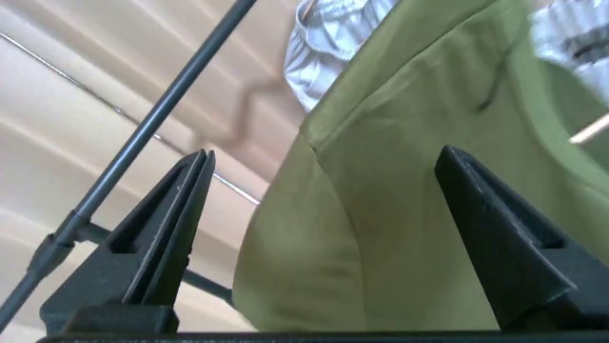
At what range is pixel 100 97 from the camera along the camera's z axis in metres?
0.544

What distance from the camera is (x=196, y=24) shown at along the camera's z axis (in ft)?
1.952

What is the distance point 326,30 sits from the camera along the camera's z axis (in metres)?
0.589

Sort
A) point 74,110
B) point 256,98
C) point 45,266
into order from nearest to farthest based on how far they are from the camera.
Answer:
point 45,266 → point 74,110 → point 256,98

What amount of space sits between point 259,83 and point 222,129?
130 millimetres

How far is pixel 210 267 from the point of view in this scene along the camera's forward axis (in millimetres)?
731

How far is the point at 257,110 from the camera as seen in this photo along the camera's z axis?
701 millimetres

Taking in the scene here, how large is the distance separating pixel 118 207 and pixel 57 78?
25.3cm

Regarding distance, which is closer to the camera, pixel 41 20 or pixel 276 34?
pixel 41 20

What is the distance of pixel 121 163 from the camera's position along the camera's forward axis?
431mm

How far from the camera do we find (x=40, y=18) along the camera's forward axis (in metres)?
0.490

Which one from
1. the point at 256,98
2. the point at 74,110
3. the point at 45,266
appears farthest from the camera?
the point at 256,98

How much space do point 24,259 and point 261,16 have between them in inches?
25.23

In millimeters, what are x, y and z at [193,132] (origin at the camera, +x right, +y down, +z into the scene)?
(-213, -83, 630)

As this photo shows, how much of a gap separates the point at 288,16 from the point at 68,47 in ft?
1.366

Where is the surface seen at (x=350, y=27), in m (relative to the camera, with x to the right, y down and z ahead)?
(0.099, -0.279, 0.589)

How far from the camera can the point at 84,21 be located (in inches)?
20.75

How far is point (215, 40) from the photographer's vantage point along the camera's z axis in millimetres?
442

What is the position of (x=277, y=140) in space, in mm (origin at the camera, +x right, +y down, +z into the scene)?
(-51, -79, 742)

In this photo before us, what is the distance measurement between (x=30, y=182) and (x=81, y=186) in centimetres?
7.2

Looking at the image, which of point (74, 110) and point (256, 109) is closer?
point (74, 110)

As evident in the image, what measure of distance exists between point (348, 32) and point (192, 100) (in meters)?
0.339

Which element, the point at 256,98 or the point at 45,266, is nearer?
the point at 45,266
